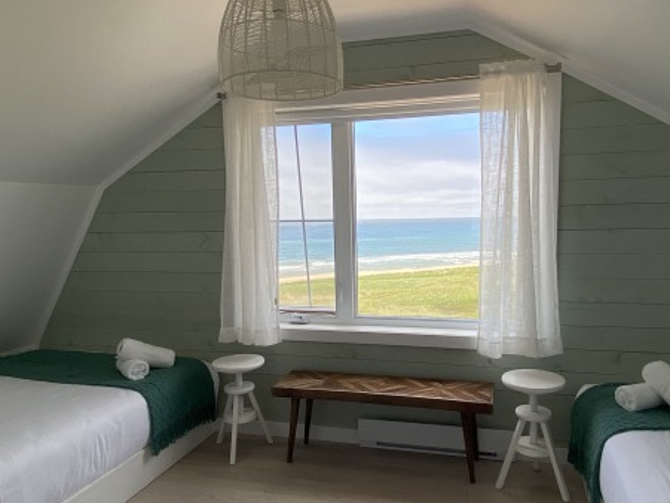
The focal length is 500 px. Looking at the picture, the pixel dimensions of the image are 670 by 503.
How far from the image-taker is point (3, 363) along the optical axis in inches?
125

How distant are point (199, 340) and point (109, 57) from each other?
68.0 inches

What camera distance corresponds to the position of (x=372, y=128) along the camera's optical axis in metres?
2.96

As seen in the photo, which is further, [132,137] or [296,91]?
[132,137]

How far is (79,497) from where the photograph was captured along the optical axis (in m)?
2.19

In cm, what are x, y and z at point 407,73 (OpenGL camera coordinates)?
(40, 97, -273)

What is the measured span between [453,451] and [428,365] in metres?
0.48

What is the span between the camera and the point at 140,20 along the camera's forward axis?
214 cm

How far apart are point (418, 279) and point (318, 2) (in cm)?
182

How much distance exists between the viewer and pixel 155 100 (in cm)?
279

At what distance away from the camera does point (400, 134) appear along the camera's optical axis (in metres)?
2.91

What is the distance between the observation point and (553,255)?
2.46 metres

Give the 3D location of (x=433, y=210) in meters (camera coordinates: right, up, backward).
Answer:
(0.57, 0.24, -2.90)

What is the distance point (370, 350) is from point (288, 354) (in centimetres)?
51

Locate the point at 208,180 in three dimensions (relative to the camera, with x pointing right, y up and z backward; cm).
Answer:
(-77, 43, -314)

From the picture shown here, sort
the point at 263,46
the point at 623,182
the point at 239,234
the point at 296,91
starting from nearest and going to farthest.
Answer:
the point at 263,46
the point at 296,91
the point at 623,182
the point at 239,234

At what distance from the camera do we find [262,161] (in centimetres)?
285

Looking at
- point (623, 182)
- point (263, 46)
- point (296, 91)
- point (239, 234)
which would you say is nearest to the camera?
point (263, 46)

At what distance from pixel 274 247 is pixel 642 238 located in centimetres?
195

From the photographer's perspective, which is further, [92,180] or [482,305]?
[92,180]

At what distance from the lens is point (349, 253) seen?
3.04 metres

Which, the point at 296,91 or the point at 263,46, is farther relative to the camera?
the point at 296,91

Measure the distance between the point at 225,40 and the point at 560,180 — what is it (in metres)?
1.81
